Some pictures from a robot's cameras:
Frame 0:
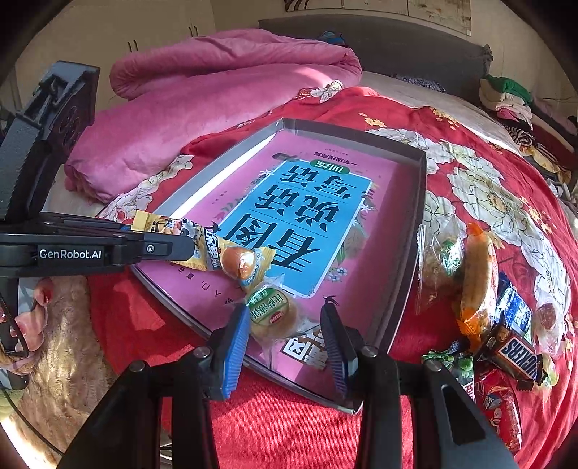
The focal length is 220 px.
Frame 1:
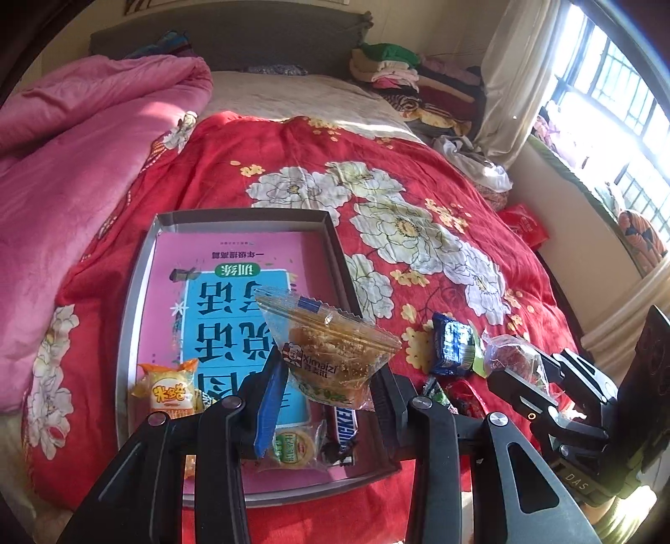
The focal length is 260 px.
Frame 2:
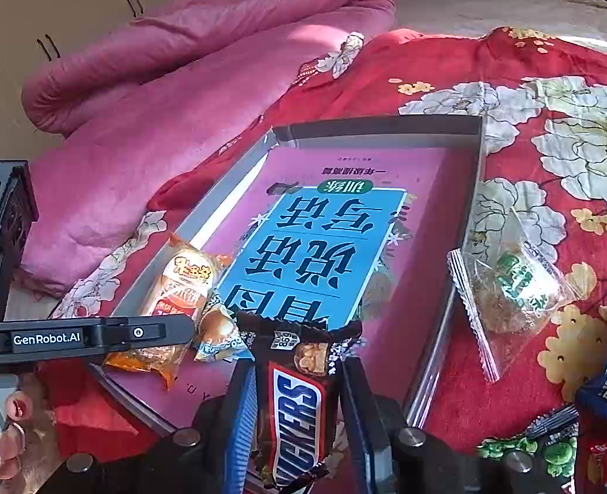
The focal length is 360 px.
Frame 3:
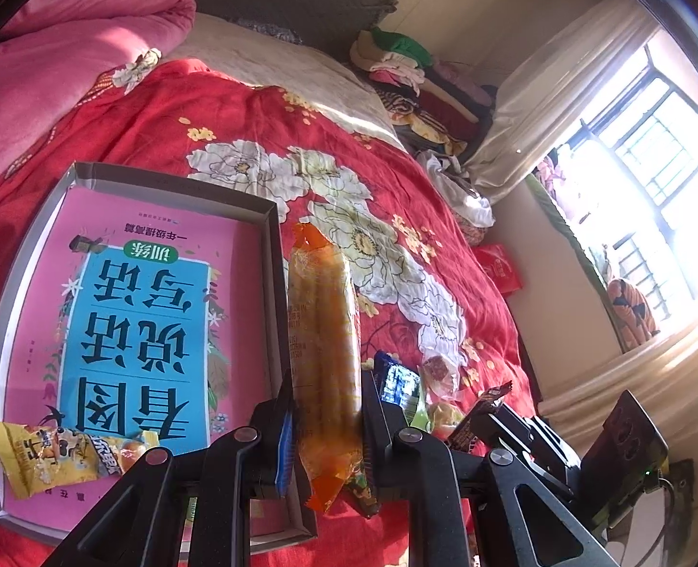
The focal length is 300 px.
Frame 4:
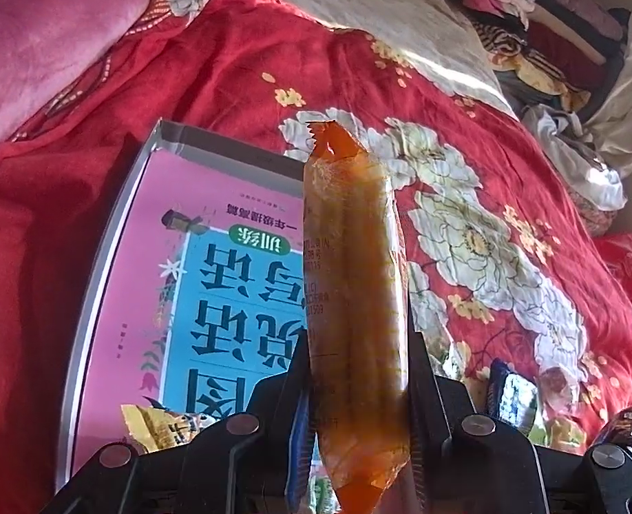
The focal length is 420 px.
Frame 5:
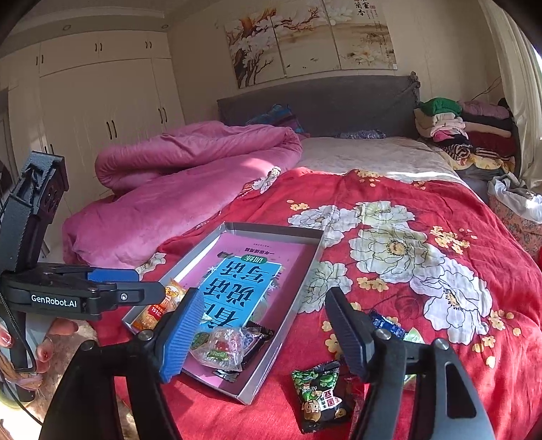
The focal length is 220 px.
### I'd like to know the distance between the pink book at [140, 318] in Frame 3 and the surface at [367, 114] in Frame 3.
About 93.3 cm

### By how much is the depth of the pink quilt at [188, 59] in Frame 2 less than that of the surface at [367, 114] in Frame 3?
18.2 cm

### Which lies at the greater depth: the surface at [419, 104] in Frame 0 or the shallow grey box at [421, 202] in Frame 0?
The surface at [419, 104] in Frame 0

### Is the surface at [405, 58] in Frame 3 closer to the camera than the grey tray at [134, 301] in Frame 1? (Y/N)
N

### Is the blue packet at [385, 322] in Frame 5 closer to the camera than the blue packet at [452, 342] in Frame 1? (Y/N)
Y

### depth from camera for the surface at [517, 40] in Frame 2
About 44.2 cm

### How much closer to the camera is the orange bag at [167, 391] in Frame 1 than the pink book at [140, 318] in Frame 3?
3.1 cm

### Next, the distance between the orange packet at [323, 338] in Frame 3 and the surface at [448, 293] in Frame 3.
About 35.0 cm

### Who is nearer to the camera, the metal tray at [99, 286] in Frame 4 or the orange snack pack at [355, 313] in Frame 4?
The orange snack pack

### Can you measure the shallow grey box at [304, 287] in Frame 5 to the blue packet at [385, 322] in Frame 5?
About 12.3 cm

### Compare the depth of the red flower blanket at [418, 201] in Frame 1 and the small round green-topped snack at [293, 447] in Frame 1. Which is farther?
The red flower blanket

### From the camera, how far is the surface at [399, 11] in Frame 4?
About 97.8 cm

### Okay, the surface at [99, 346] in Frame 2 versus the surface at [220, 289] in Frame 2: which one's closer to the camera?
The surface at [99, 346] in Frame 2

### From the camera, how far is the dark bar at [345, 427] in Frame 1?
About 18.9 cm

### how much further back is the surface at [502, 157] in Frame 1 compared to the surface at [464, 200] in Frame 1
About 76.7 cm

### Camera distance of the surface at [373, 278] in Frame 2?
About 22.0 cm

